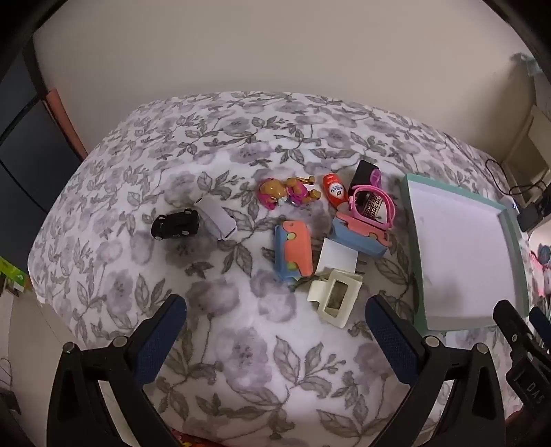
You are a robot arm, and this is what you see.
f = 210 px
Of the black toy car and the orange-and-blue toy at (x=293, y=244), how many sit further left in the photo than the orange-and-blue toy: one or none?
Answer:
one
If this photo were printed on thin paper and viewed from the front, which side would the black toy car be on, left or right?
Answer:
left
